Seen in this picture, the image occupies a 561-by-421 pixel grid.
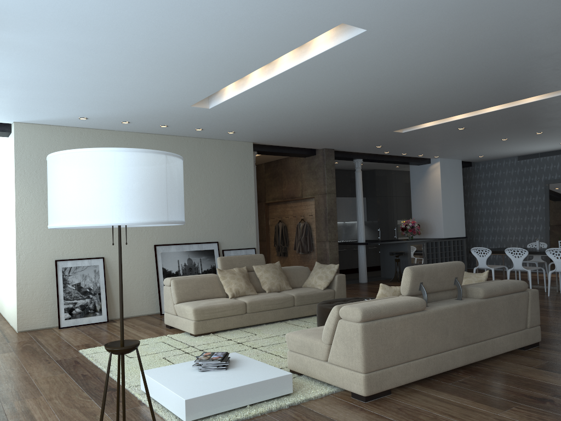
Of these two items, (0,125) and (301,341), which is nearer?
(301,341)

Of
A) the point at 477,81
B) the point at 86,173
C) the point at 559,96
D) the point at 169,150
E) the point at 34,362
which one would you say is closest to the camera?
the point at 86,173

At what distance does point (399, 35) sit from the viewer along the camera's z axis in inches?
171

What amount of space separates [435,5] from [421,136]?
5.73m

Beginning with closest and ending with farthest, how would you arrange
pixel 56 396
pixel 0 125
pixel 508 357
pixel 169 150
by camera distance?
pixel 56 396, pixel 508 357, pixel 0 125, pixel 169 150

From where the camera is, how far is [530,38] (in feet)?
14.8

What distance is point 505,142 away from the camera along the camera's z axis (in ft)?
34.3

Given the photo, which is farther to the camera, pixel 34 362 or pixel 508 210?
pixel 508 210

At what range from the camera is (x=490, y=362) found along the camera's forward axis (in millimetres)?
4543

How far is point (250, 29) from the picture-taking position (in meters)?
4.09

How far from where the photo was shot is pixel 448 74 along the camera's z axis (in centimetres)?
551

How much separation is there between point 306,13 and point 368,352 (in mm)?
2652

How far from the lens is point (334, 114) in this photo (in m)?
7.24

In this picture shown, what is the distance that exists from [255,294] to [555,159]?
355 inches

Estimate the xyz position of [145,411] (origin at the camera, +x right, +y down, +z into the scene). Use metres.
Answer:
(-1.00, 1.49, 3.60)

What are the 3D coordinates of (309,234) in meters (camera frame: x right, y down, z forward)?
(0.64, 0.53, 10.77)

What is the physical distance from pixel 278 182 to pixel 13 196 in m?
6.05

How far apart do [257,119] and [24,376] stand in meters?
4.55

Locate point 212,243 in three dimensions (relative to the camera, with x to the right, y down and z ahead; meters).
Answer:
(-1.20, 0.59, 8.65)

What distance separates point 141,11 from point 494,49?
10.9ft

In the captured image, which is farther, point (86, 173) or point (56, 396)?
point (56, 396)

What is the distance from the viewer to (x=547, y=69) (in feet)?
17.9

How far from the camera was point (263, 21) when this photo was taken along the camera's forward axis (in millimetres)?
3938
